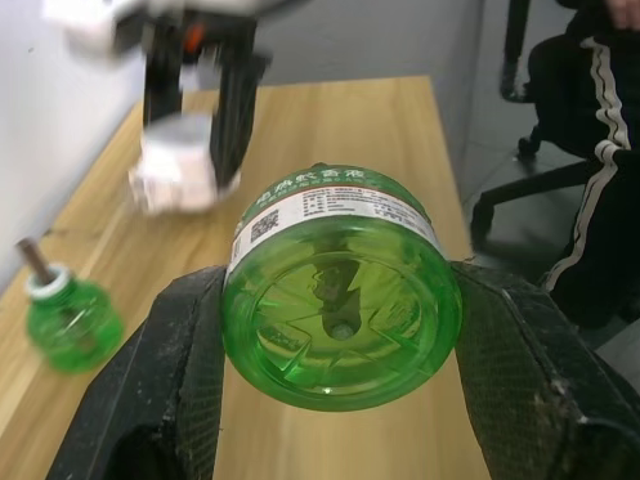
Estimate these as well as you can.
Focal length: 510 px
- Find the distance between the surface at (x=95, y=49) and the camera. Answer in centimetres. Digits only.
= 22.6
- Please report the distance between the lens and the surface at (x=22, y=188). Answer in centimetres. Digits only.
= 34.2
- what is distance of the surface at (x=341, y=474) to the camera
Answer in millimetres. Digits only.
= 203
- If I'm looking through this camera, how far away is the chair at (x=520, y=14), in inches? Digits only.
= 37.4
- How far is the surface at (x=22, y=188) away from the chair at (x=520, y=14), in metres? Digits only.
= 0.922
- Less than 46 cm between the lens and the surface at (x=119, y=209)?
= Yes.
